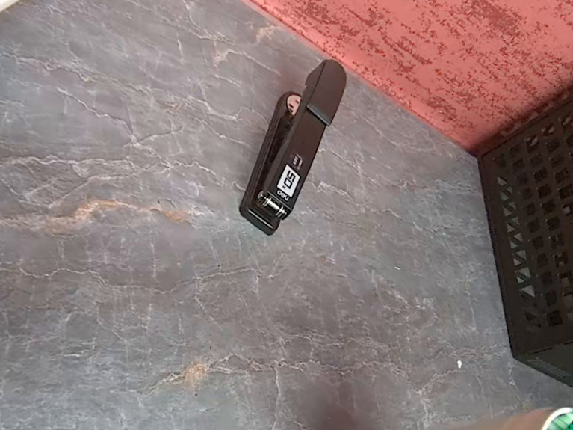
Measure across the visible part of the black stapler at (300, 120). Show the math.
Real span ≈ 14.6 cm
Edge pixels: (254, 225), (327, 60)
Span in the image = √((327 - 254)² + (225 - 60)²) = 180 px
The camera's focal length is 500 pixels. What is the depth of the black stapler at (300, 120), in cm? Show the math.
Depth = focal length · real span / span in the image = 500 · 14.6 / 180 = 40.6 cm
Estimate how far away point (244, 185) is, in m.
0.391
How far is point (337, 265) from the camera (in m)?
0.417
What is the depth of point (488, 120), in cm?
63.9
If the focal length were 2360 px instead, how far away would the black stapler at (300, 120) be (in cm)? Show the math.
Depth = focal length · real span / span in the image = 2360 · 14.6 / 180 = 191.4 cm
